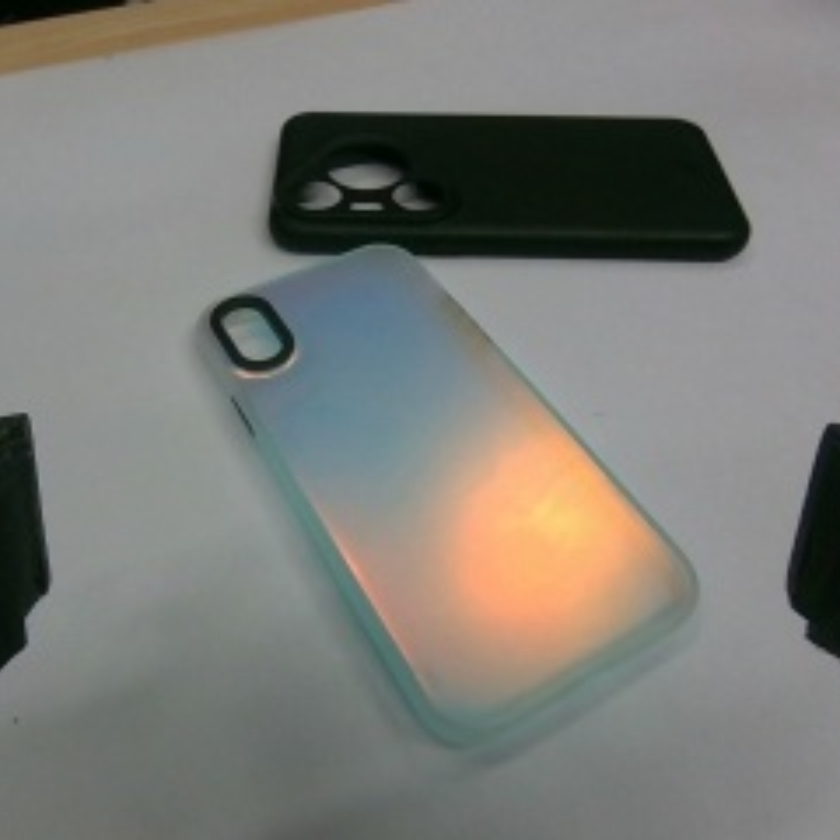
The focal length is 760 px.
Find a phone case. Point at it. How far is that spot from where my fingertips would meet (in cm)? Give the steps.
Where the fingertips would meet: pixel (411, 471), depth ≈ 11.4 cm
Phone case: pixel (512, 579), depth ≈ 18.4 cm
Ahead = object depth − fingertip depth = 18.4 − 11.4 = 7.0 cm
Right of the fingertips ≈ 3.1 cm
Down from the fingertips ≈ 3.1 cm
Distance = √(ahead² + right² + down²) = √(7.0² + 3.1² + 3.1²) = 8.3 cm
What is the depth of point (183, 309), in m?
0.244
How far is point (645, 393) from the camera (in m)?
0.223
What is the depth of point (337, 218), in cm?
25.6
